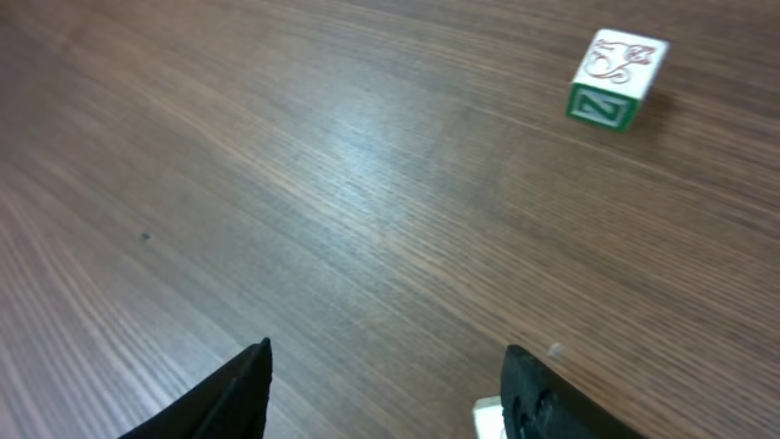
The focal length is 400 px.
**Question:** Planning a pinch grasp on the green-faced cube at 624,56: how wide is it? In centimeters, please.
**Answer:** 3.1 cm.

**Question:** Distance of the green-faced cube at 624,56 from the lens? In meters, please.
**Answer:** 0.178 m.

